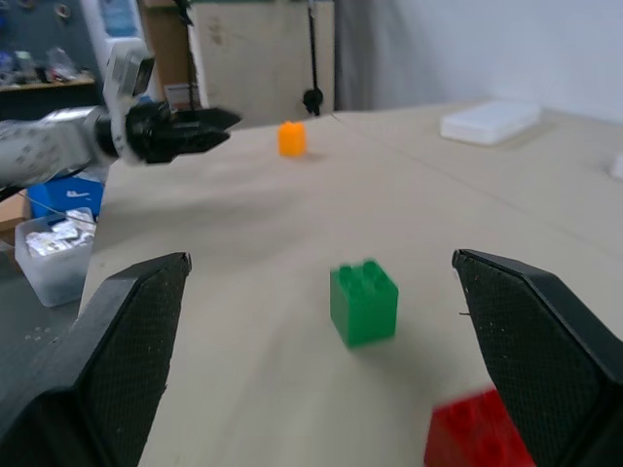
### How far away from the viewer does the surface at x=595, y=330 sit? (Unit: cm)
The depth is 6.3 centimeters.

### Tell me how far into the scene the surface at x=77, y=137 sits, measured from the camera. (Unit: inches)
Close to 14.9 inches.

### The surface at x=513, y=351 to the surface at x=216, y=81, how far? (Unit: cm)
126.5 centimeters or so.

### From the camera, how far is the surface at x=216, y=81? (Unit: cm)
Somewhere near 119.4 centimeters.

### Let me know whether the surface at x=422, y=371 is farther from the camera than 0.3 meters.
nope

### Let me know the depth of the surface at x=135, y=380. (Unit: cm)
Roughly 6.8 centimeters.

